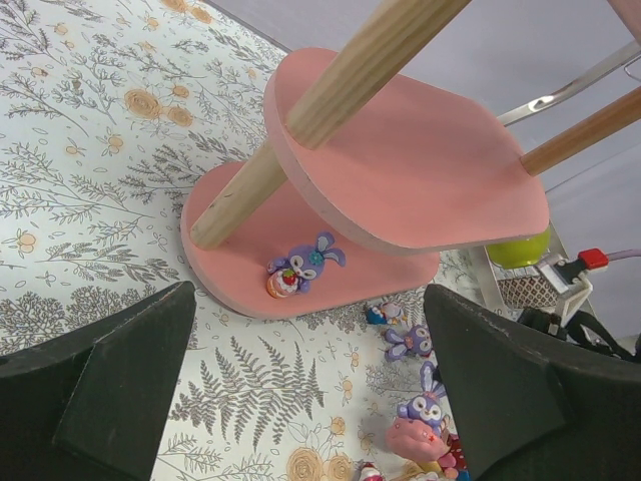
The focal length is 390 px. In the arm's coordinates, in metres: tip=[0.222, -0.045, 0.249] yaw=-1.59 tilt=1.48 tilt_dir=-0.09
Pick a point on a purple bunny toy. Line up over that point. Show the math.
Purple bunny toy: at (292, 273)
Going straight down, the gripper lands at: (137, 396)
Error right in the picture ≈ 0.098 m
Error up in the picture ≈ 0.113 m
Picture right, in the arm's axes = (cos(yaw), sin(yaw)) = (cos(-1.59), sin(-1.59)) = (-0.019, -1.000)
Picture up, in the arm's axes = (-sin(yaw), cos(yaw)) = (1.000, -0.019)
Move = error right × picture right + error up × picture up = 0.098 × (-0.019, -1.000) + 0.113 × (1.000, -0.019) = (0.111, -0.100) m
New position = tip + move = (0.222, -0.045) + (0.111, -0.100) = (0.333, -0.145) m
Length of the move = √(0.111² + (-0.100)²) = 0.149 m
Lined up already (within 0.02 m)? 0.149 ≥ 0.02, so no
